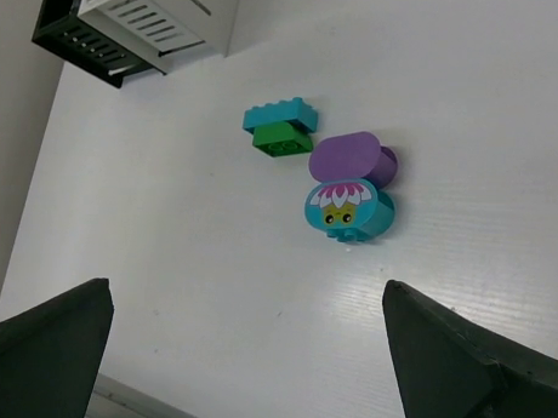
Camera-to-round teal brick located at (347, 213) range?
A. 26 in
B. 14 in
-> B
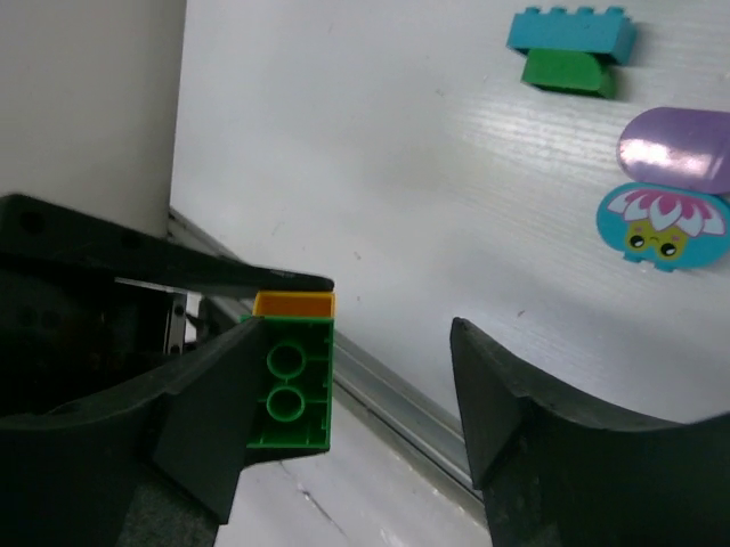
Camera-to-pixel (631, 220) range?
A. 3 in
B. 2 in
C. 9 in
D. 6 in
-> C
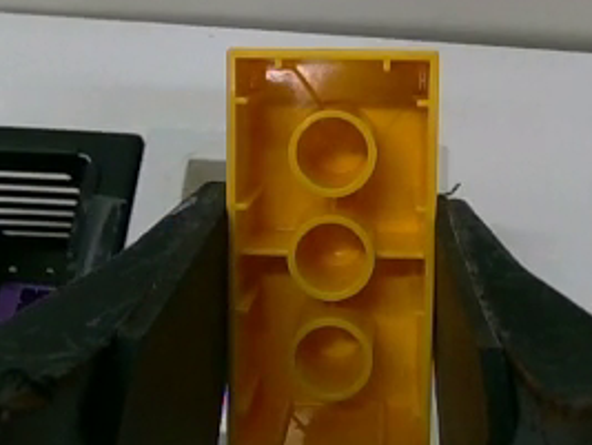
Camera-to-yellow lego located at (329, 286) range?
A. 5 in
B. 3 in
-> A
